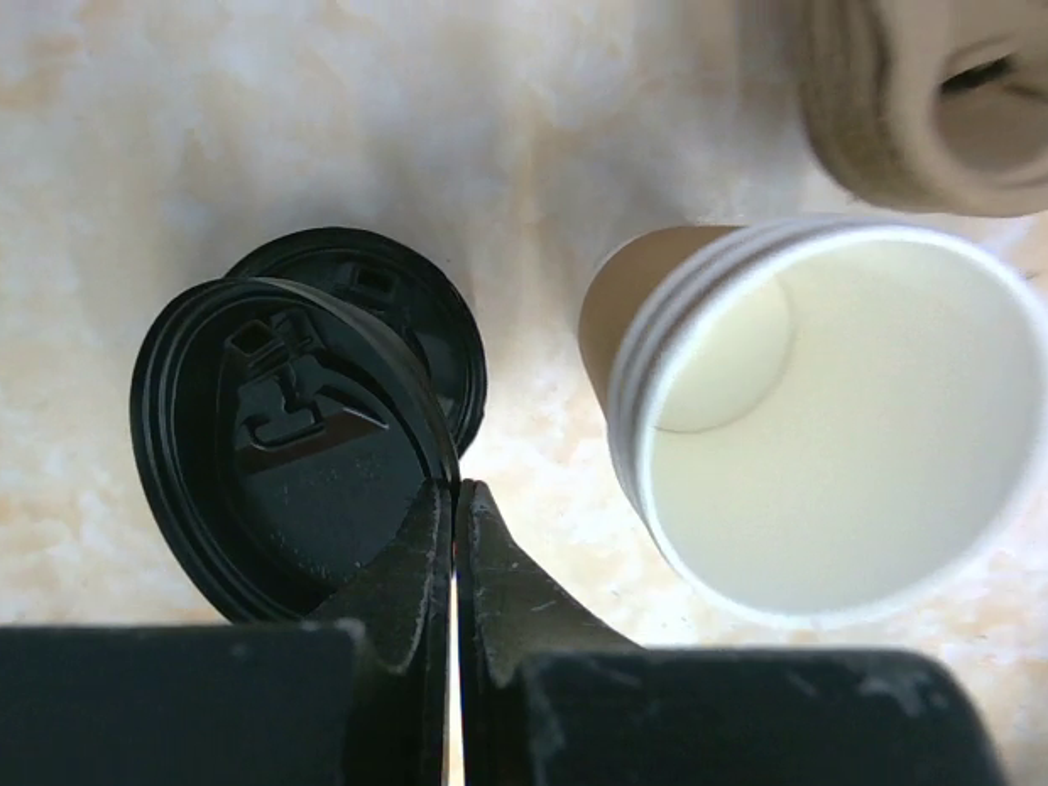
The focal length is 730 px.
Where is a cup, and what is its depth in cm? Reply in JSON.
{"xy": [820, 354], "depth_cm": 23.3}
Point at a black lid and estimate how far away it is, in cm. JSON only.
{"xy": [288, 421], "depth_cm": 16.5}
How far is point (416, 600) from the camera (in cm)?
8.5
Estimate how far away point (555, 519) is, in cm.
28.4
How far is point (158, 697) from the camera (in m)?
0.031
